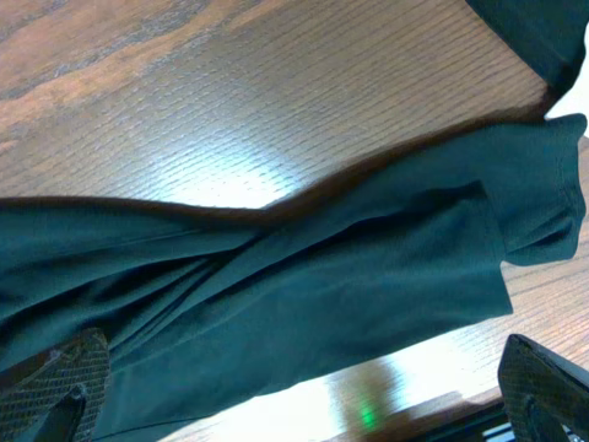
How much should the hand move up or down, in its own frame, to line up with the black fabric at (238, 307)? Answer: Shift 98 mm down.
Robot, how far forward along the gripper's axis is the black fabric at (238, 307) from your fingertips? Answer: I'd say 153 mm.
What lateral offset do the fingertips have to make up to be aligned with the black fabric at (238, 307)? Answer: Around 46 mm left.
